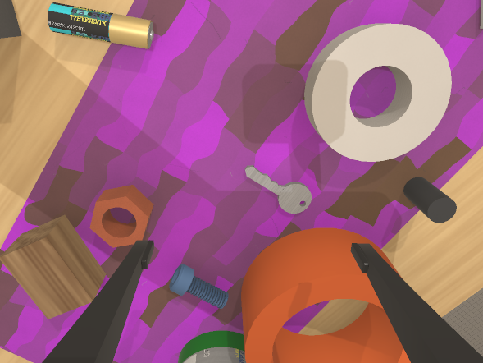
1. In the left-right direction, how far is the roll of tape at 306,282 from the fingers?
Right: 3.2 centimeters
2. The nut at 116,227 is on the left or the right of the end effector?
Left
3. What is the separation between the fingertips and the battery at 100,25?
12.9 centimeters
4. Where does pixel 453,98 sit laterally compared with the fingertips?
Right: 11.8 centimeters
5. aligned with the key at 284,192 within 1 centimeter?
No
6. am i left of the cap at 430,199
Yes
